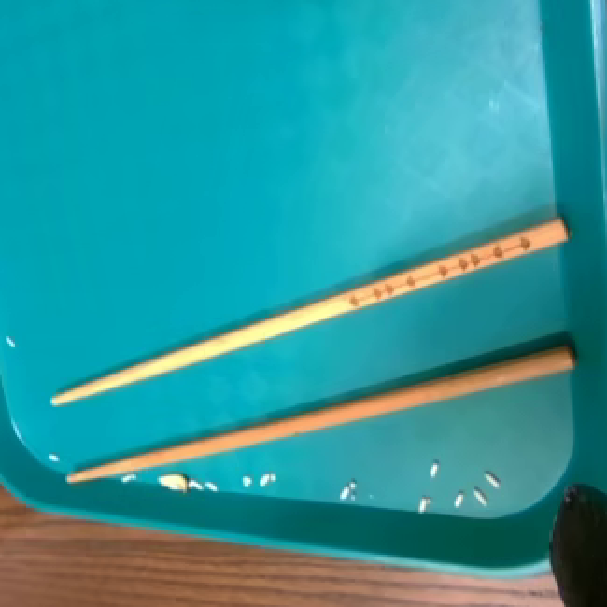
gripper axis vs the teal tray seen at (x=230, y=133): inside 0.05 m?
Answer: yep
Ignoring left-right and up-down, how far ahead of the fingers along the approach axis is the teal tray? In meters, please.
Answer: around 0.165 m
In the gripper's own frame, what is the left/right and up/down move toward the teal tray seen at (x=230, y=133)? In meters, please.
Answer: 0.012 m to the left and 0.030 m up
